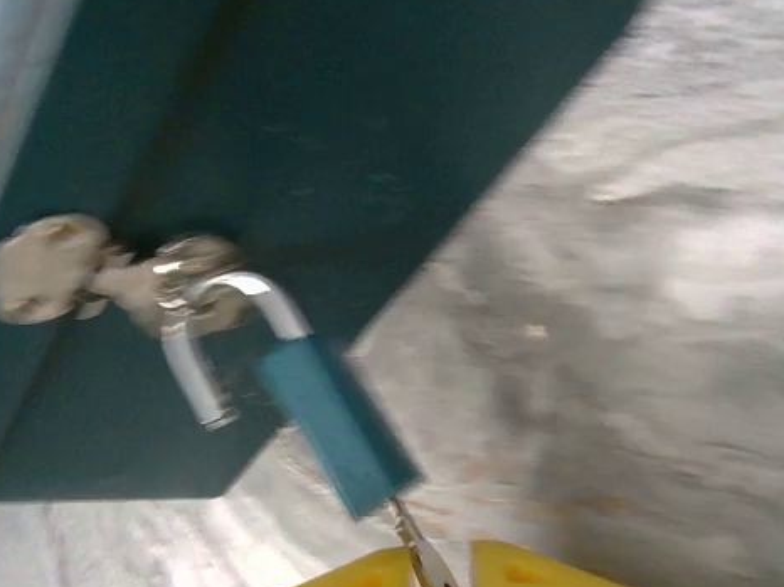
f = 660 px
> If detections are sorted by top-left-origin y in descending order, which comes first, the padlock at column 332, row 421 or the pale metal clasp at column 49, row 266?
the padlock
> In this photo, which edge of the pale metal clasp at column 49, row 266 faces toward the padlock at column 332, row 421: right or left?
right
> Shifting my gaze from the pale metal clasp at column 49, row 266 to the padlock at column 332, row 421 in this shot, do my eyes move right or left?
right
